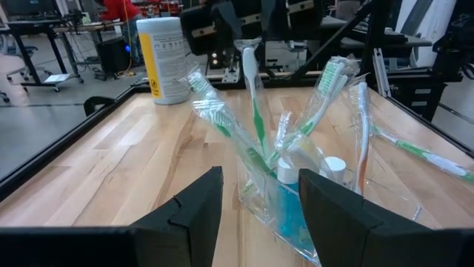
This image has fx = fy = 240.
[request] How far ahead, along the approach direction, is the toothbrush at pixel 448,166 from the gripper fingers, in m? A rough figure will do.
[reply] 0.23m
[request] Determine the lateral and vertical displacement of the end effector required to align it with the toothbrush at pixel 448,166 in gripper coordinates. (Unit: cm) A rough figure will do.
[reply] Right by 31cm / down by 11cm
